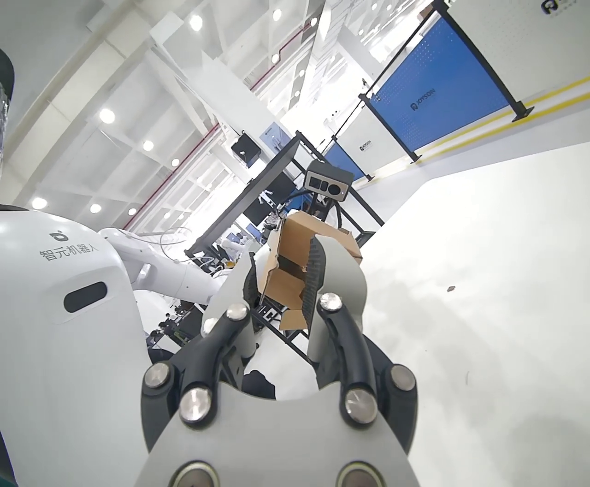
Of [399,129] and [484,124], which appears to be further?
[399,129]

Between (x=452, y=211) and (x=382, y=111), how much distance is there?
3.343m

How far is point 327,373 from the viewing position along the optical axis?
0.078 m

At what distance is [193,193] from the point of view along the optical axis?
17.648 ft

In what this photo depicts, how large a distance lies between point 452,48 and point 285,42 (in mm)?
3239

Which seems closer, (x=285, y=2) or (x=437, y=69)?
(x=437, y=69)

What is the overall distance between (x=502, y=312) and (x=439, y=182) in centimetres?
51.1

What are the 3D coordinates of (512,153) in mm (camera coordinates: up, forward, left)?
(668, 1523, -1661)

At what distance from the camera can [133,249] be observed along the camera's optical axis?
461 mm

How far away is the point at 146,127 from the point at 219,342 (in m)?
4.656

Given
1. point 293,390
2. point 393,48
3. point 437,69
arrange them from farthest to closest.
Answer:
point 393,48, point 437,69, point 293,390

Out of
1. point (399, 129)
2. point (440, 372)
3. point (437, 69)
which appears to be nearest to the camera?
point (440, 372)

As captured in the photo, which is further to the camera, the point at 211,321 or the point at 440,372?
the point at 440,372

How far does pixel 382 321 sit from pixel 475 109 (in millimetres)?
2913

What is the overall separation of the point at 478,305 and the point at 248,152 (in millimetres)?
4238

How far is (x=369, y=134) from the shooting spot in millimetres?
3672

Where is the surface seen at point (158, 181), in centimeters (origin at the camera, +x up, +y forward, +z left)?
(129.3, 458.9, 274.3)

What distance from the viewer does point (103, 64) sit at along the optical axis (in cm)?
226.0

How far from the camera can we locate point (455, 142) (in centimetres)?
252.1

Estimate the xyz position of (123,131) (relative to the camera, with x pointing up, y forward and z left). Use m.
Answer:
(1.731, 3.295, 2.560)

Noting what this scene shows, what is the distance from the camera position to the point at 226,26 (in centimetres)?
302.4

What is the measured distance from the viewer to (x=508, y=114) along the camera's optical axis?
6.369 ft

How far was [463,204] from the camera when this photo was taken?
0.498 meters
